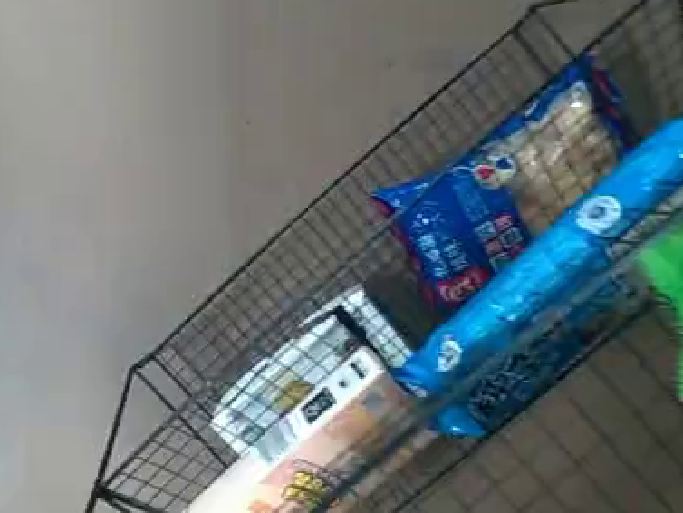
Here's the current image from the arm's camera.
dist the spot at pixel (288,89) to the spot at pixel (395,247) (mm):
154
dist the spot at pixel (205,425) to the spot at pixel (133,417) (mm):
65
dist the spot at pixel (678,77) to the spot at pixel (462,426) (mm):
345
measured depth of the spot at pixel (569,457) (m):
0.586
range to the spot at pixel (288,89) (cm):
57.8
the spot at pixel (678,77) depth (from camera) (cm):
56.8
